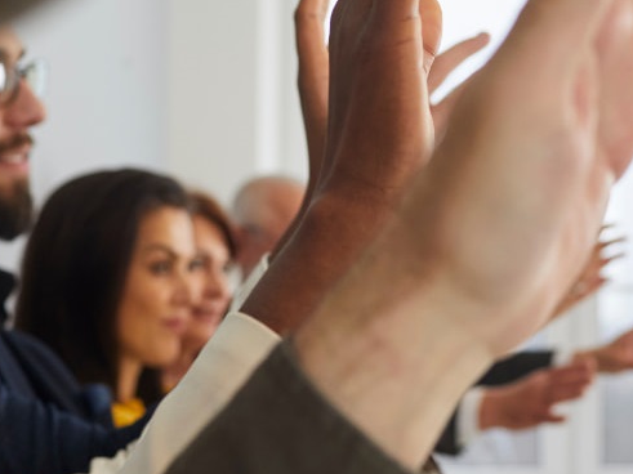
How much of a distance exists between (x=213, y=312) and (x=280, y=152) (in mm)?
1841

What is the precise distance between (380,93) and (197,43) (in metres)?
2.71

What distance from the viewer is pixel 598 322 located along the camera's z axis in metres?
3.44

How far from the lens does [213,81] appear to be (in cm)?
314

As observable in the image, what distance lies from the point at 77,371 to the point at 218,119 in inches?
64.4

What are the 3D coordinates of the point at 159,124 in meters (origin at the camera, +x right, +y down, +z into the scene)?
(-0.37, -0.27, 3.13)

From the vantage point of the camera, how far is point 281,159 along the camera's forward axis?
137 inches

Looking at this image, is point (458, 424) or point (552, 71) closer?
point (552, 71)

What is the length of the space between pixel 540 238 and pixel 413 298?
0.12 ft

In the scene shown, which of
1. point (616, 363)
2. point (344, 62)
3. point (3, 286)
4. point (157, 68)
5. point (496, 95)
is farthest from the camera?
point (157, 68)

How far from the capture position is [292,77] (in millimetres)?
3446

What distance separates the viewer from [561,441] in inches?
136

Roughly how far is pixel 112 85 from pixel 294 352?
2.25 metres

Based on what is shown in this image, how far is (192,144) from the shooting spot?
3.14 m

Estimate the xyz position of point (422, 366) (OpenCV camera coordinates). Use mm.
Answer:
(27, 33, 333)

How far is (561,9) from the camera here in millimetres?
313

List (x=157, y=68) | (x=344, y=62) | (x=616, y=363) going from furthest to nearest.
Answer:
(x=157, y=68) > (x=616, y=363) > (x=344, y=62)

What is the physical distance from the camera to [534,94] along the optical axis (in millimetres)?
315

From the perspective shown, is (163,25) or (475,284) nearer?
(475,284)

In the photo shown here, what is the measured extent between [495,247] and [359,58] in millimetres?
177

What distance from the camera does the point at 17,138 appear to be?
1239mm

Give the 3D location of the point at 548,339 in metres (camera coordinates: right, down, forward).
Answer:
(0.61, 0.27, 3.48)
